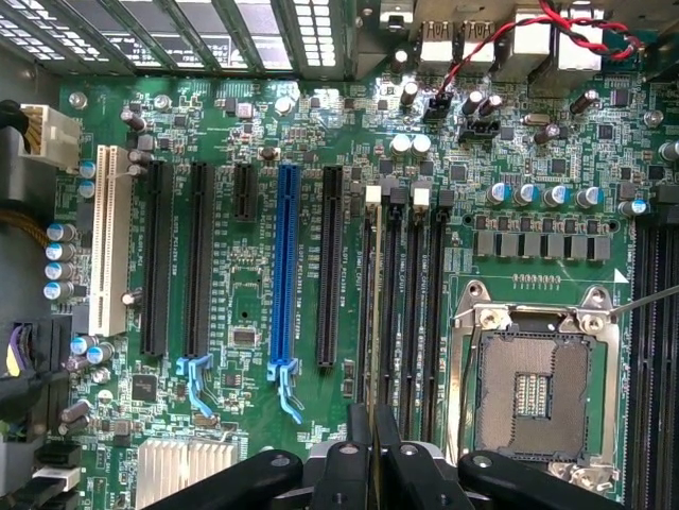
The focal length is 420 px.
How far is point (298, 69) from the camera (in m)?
0.189
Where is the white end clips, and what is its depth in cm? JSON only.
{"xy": [421, 197], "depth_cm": 17.7}
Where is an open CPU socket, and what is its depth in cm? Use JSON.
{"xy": [529, 392], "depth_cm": 19.1}
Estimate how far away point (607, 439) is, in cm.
19.1
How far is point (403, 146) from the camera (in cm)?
18.8
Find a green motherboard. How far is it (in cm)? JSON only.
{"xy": [244, 308], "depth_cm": 19.9}
